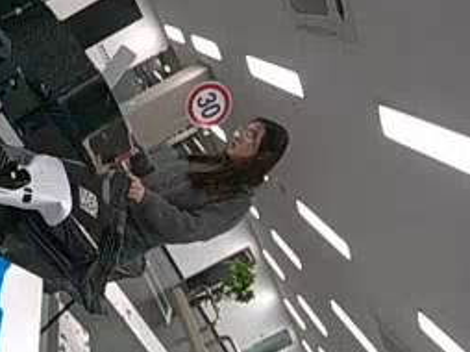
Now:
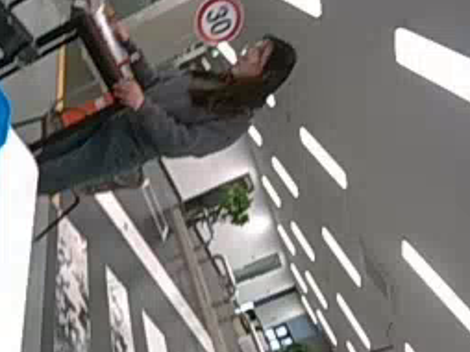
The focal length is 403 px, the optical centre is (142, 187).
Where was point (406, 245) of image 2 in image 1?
[422, 318]
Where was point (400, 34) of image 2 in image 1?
[383, 111]
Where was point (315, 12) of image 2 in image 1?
[298, 93]
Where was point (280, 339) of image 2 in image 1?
out of view
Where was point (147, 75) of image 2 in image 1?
[143, 164]
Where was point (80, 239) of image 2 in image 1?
[82, 332]
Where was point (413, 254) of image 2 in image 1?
[432, 327]
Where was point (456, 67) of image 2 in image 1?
[441, 139]
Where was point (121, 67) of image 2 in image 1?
[121, 162]
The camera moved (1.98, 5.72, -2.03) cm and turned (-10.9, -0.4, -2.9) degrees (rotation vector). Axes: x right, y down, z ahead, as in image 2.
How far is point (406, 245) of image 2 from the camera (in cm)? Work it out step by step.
In image 1: (422, 318)
Lens distortion: small
Without the rotation = (422, 318) rotated by (10.9, 0.4, 2.9) degrees = (409, 251)
Disparity in y = 251 - 245 = 6 px, too small to triangulate
Estimated depth ≈ 388.8 cm
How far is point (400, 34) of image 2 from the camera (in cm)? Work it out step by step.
In image 1: (383, 111)
Lens distortion: small
Without the rotation = (383, 111) rotated by (10.9, 0.4, 2.9) degrees = (406, 41)
Disparity in y = 41 - 34 = 7 px, too small to triangulate
Estimated depth ≈ 268.6 cm
